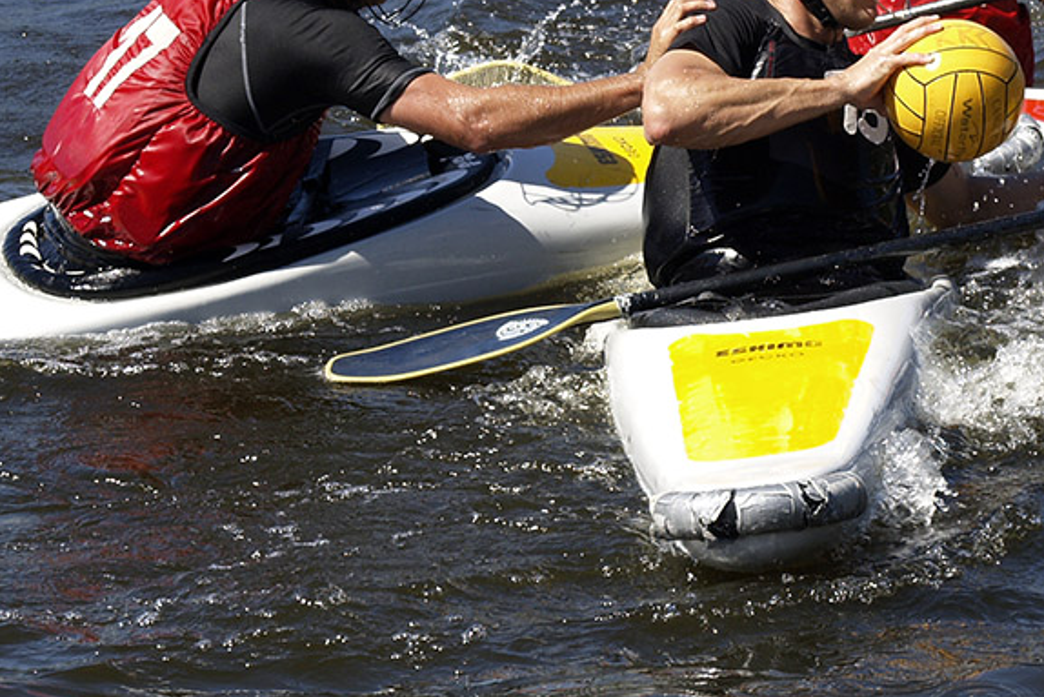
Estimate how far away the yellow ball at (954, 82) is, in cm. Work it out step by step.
Endpoints: (954, 19), (954, 162)
True span ≈ 31.7 cm
Span in the image = 162 - 19 = 143 px
Focal length ≈ 2050 px
Depth = focal length * true span / span in the image = 2050 * 31.7 / 143 = 454.4 cm
